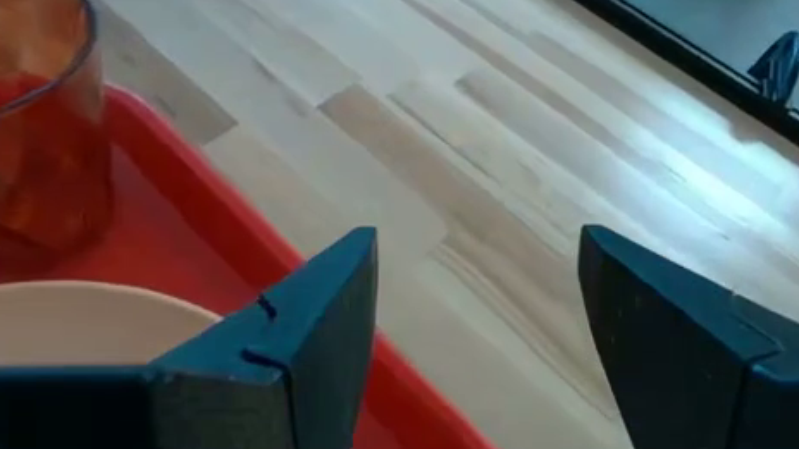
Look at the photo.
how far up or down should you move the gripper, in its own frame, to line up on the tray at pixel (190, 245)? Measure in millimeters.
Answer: 87 millimeters down
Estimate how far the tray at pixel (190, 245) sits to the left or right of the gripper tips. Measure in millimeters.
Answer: 134 millimeters left
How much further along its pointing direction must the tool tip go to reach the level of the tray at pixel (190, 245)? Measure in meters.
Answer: Around 0.154 meters
